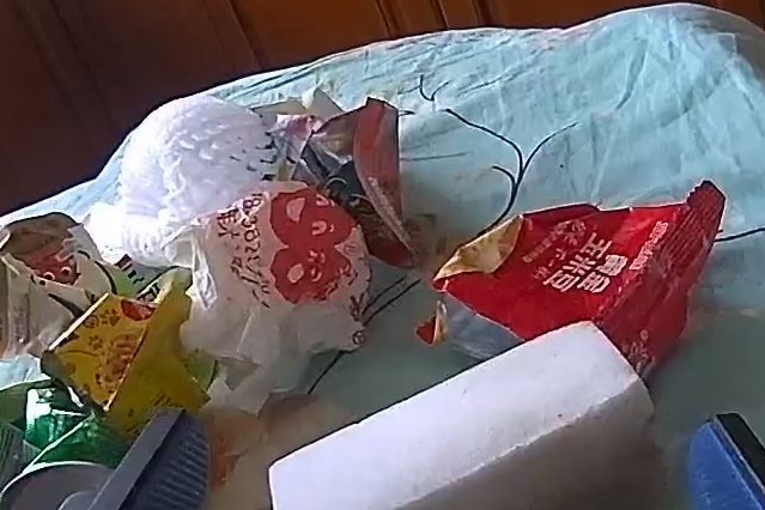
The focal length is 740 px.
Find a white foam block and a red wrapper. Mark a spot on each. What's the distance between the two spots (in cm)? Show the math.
White foam block: pixel (498, 483), depth ~ 13.5 cm
Red wrapper: pixel (618, 271), depth ~ 20.6 cm
Difference in the image plane ~ 5.3 cm
Depth difference = 20.6 - 13.5 = 7.1 cm
Total distance = sqrt(difference in the image plane**2 + depth difference**2) = sqrt(5.3**2 + 7.1**2) = 8.9 cm
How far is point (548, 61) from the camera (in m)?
0.401
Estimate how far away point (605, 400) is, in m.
0.137
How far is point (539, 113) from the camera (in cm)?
35.4
